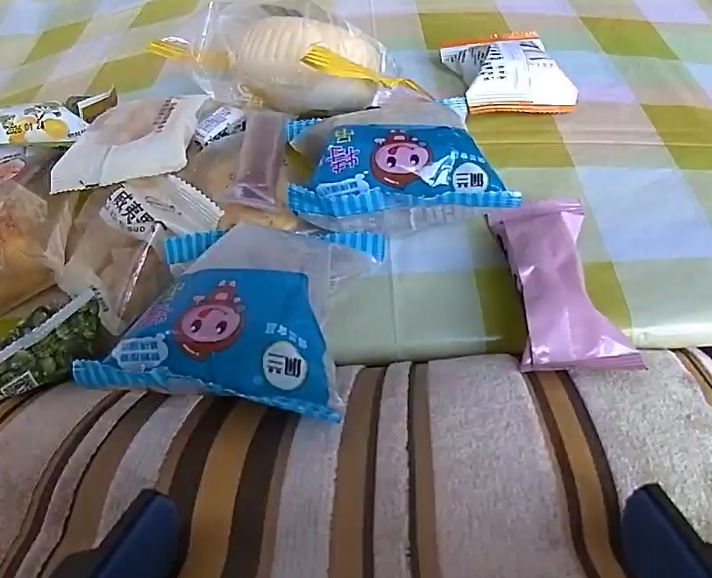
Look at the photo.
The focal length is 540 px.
**Find the distance between the spot at pixel (167,369) and the camera. Give it in cm. Just the number.**
14.2

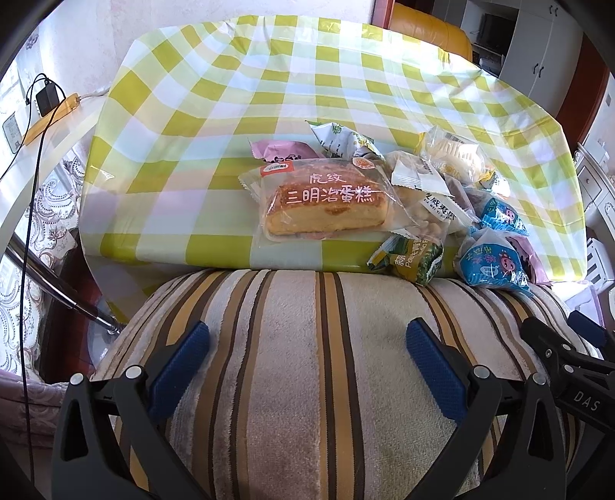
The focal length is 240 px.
**Find the distance between the spot at pixel (317,213) and the camera. Give it in cm. Just the number.**
17.0

